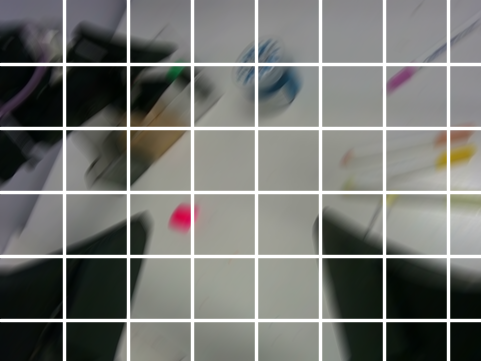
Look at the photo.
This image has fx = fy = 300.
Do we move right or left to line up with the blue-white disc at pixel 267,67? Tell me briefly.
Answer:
Looks like right.
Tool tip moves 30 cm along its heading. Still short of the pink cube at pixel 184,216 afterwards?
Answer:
No
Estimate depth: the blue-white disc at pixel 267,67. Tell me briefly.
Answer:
Looks like 35.8 cm.
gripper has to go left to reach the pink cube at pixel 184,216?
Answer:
Yes
